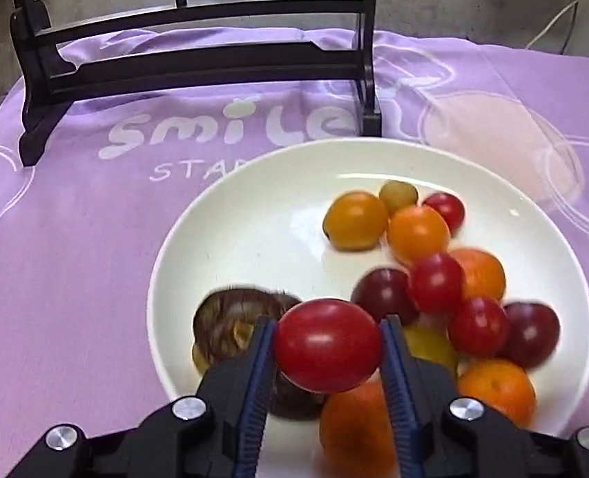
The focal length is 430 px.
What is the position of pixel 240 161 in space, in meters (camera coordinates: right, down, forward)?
(-0.043, -0.061, 0.333)

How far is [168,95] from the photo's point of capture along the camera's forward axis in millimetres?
411

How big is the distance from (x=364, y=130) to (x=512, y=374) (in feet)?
0.810

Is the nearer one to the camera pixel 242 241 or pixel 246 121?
pixel 242 241

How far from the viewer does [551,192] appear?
0.300 meters

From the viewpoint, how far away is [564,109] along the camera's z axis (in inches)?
14.85

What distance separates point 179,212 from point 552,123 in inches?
14.19

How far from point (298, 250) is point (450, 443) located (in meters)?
0.208

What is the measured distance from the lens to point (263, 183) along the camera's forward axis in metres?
0.295

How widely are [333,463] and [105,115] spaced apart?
399 millimetres

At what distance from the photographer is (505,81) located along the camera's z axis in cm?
40.8

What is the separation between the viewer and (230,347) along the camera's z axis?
0.177m

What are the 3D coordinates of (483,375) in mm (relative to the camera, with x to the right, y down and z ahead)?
(86, 64, 175)

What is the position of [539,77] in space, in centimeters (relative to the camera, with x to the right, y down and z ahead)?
(29.1, -19.3, 42.0)

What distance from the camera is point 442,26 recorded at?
927mm

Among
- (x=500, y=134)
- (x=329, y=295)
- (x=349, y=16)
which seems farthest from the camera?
(x=349, y=16)

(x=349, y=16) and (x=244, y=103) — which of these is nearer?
(x=244, y=103)

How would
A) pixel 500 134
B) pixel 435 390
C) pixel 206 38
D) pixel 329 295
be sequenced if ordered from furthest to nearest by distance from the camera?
pixel 206 38 > pixel 500 134 > pixel 329 295 > pixel 435 390

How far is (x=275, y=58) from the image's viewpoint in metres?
0.381

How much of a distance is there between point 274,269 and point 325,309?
15.7cm

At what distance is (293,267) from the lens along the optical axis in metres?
0.267

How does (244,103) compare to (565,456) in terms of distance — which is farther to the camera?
(244,103)

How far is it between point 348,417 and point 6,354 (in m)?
0.220
